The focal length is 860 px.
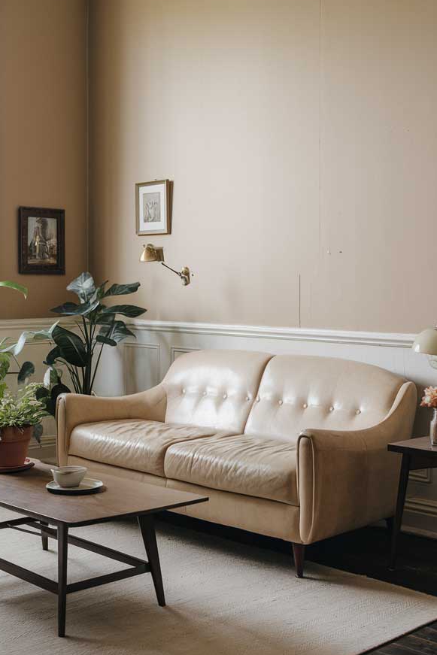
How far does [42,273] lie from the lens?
20.1 feet

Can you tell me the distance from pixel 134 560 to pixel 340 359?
1.61 m

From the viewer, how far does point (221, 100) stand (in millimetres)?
5348

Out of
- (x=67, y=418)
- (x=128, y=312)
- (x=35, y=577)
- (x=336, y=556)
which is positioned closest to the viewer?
(x=35, y=577)

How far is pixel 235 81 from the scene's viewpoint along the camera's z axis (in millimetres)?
5245

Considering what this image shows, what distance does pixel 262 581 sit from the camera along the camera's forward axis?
3640mm

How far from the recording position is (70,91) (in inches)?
246

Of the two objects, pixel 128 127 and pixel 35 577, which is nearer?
pixel 35 577

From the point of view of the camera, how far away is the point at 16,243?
235 inches

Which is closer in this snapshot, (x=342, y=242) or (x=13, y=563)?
(x=13, y=563)

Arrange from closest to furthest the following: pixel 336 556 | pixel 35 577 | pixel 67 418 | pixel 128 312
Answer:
pixel 35 577, pixel 336 556, pixel 67 418, pixel 128 312

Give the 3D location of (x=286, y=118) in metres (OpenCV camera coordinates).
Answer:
(0.40, -1.21, 4.95)

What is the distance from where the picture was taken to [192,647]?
9.72ft

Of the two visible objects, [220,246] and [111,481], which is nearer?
[111,481]

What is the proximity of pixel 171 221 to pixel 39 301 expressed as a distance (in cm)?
115

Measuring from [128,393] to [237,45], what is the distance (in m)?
2.46

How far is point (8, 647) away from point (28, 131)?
156 inches

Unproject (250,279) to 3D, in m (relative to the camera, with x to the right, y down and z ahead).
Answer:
(0.19, -0.29, 5.20)

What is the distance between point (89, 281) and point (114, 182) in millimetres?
838

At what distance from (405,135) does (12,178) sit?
284cm

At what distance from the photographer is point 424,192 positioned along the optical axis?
4.30 meters

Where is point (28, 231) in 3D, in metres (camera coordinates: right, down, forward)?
(-1.33, -0.68, 6.03)

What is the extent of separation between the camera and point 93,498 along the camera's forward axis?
131 inches
